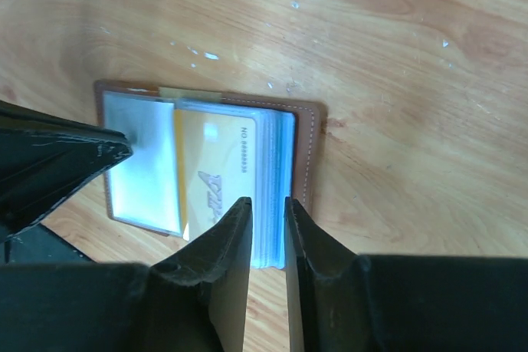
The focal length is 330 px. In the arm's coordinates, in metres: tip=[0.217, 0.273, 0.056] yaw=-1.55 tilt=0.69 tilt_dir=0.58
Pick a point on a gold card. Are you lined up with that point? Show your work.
Gold card: pixel (214, 136)
Spot straight below the gripper: (280, 182)
Offset right in the picture ≈ -0.038 m
Offset up in the picture ≈ 0.024 m
Picture right, in the arm's axes = (cos(yaw), sin(yaw)) = (cos(-1.55), sin(-1.55)) = (0.021, -1.000)
Picture up, in the arm's axes = (-sin(yaw), cos(yaw)) = (1.000, 0.021)
Move = offset right * picture right + offset up * picture up = -0.038 * (0.021, -1.000) + 0.024 * (1.000, 0.021) = (0.023, 0.039) m
Goal = tip + move = (0.217, 0.273) + (0.023, 0.039) = (0.240, 0.312) m
Length of the move = sqrt(0.023^2 + 0.039^2) = 0.045 m
Lined up (within 0.02 m)? 0.045 >= 0.02, so no
